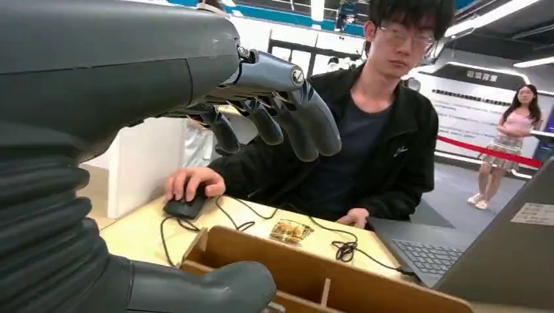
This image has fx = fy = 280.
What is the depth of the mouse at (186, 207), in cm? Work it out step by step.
Real size ≈ 7.1 cm
Endpoints: (169, 215), (206, 198)
Apparent size = √((206 − 169)² + (215 − 198)²) = 41 px
Distance = focal length × real size ÷ apparent size = 280 × 7.1 ÷ 41 = 48.5 cm
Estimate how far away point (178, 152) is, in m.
0.588
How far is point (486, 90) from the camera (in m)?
4.737
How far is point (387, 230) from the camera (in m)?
0.574
